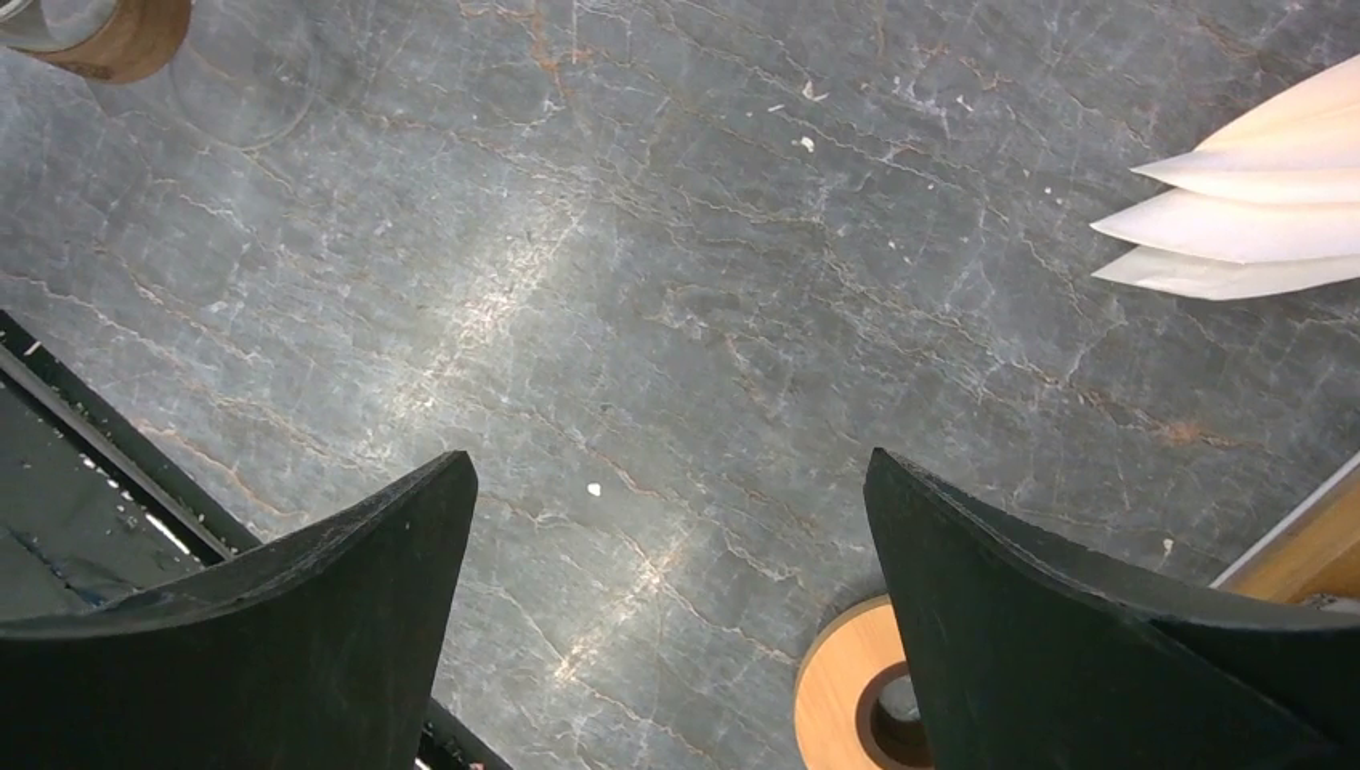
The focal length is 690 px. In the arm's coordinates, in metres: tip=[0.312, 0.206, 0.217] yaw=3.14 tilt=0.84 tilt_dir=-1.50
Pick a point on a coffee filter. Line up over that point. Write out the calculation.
Coffee filter: at (1243, 209)
Where the gripper would land: (703, 402)
Gap right in the image ≈ 0.225 m
Gap up in the image ≈ 0.082 m
Image right, in the arm's axes = (cos(yaw), sin(yaw)) = (cos(3.14), sin(3.14)) = (-1.000, 0.002)
Image up, in the arm's axes = (-sin(yaw), cos(yaw)) = (-0.002, -1.000)
Move = gap right × image right + gap up × image up = 0.225 × (-1.000, 0.002) + 0.082 × (-0.002, -1.000) = (-0.225, -0.082) m
Target = tip + move = (0.312, 0.206) + (-0.225, -0.082) = (0.087, 0.124) m
Distance to move = √((-0.225)² + (-0.082)²) = 0.239 m
Lined up to begin with (within 0.02 m)? 0.239 ≥ 0.02, so no
